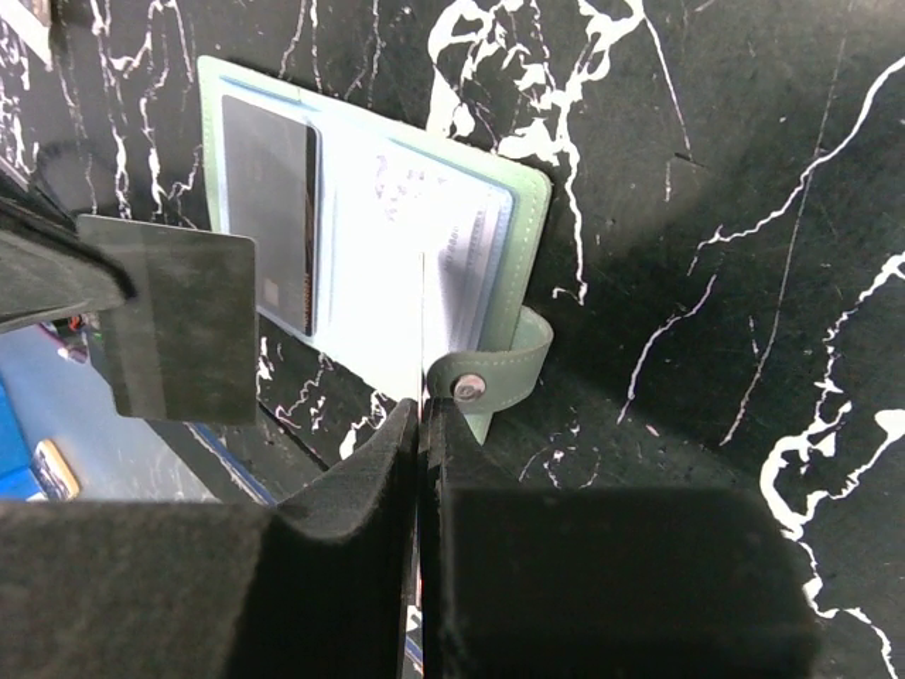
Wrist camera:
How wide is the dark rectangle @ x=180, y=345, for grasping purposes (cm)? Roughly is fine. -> Roughly 5 centimetres
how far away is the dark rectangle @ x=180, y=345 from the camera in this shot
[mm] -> Roughly 199 millimetres
